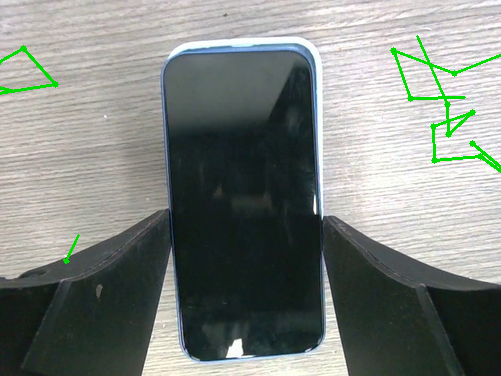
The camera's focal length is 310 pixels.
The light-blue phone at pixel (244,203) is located 0.4 in from the end effector's fingertips.
